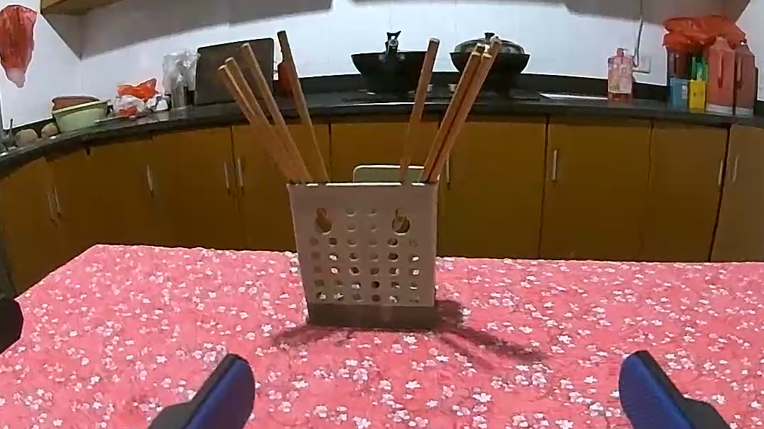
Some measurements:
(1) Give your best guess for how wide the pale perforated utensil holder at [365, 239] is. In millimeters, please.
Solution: 128 millimeters
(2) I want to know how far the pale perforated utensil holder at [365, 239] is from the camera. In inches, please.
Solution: 15.4 inches
